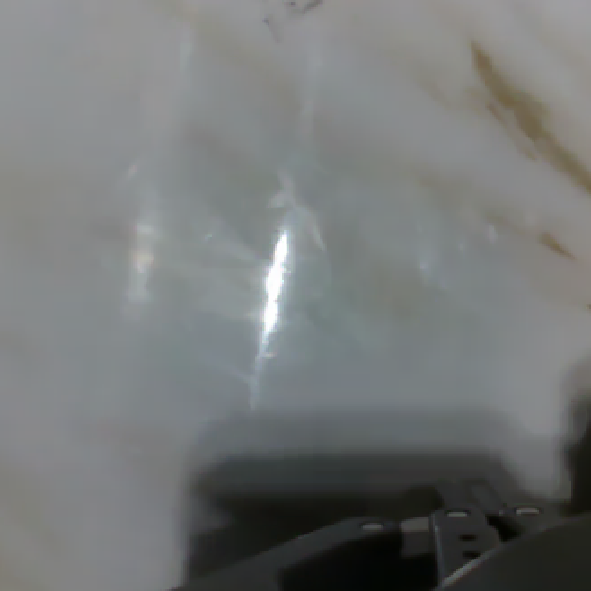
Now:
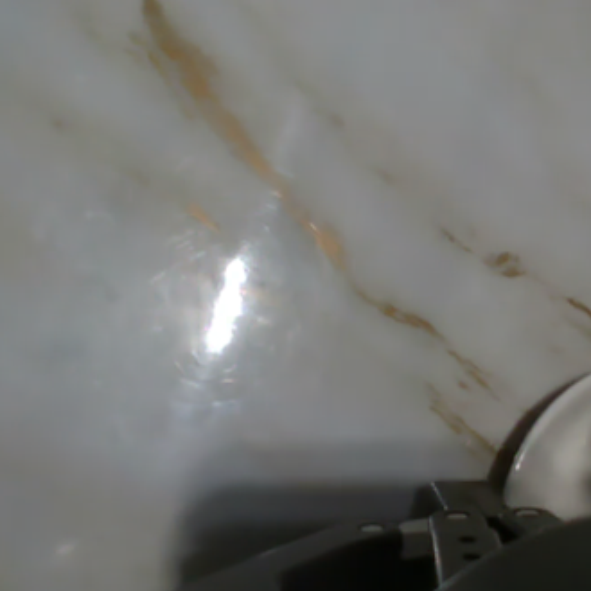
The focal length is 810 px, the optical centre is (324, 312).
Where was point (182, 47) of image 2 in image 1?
[515, 94]
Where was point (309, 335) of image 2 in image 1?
out of view
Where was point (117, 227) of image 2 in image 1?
[483, 263]
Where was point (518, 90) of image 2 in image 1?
out of view
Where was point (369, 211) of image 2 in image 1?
out of view
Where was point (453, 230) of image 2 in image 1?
out of view
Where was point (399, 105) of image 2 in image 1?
out of view
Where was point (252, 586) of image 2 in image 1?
on the gripper
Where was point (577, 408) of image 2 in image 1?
out of view
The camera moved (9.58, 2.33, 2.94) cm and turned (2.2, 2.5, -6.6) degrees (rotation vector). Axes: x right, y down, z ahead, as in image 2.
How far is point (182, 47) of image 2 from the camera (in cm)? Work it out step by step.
Match in image 1: (515, 94)
Lens distortion: small
Without the rotation = (515, 94) rotated by (-2.2, -2.5, 6.6) degrees = (498, 150)
Disparity in x = 498 - 182 = 316 px
Pixels from centre = 498 - 324 = 174 px
Depth = (focal length * move right - pixels from centre * move ahead) / disparity = (810 * 9.58 - 174 * 2.94) / 316 = (7759.8 - 511.56) / 316 = 7248.24 / 316 = 22.9 cm
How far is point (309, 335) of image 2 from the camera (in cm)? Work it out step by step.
Match in image 1: out of view, so can't triangulate
Estimated depth ≈ 22.7 cm
